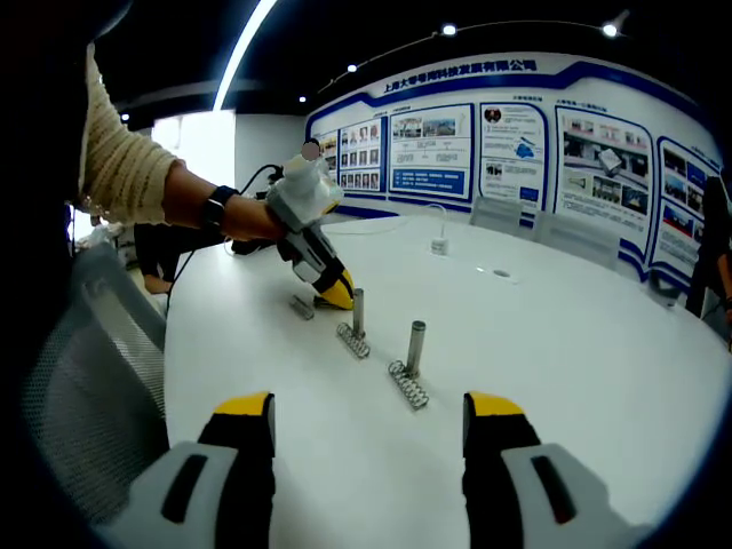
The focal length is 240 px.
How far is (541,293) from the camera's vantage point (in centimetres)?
38.2

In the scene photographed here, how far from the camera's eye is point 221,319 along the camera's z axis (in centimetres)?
28.3

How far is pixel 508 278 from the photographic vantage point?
1.463ft

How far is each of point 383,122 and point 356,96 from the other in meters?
0.830

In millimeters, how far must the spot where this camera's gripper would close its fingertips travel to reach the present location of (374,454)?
58

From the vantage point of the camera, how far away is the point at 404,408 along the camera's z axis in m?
0.175

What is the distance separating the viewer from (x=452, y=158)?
2101 mm

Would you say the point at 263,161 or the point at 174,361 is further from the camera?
the point at 263,161

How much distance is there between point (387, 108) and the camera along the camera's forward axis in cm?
246.9

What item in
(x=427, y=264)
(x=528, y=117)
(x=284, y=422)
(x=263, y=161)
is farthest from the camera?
(x=263, y=161)

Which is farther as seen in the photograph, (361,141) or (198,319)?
(361,141)

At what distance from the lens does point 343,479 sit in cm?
11.6

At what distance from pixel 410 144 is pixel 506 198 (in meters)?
1.280

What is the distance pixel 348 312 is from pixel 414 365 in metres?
0.137

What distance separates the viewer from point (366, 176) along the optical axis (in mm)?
3128

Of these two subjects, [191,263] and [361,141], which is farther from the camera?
[361,141]

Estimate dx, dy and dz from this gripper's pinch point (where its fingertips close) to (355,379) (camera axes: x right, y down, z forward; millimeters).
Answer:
(-18, 26, 82)

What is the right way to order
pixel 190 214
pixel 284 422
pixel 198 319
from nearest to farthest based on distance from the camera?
pixel 284 422 → pixel 190 214 → pixel 198 319

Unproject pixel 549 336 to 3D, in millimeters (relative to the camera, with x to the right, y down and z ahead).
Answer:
(244, 74, 255)

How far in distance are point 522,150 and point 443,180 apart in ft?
3.019

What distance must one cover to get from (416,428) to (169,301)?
0.430 m

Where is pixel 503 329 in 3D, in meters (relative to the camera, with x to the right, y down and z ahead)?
(0.175, 0.062, 0.277)

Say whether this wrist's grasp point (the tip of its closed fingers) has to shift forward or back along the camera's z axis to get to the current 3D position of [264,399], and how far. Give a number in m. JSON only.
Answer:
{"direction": "back", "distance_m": 0.033}

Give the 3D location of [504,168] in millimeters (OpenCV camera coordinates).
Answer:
(1201, -1014, 1726)

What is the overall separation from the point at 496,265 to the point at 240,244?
0.644 meters

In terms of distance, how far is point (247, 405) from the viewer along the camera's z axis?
85 millimetres

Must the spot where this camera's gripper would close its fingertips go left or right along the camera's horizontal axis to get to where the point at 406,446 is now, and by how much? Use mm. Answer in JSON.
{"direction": "right", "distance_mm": 22}
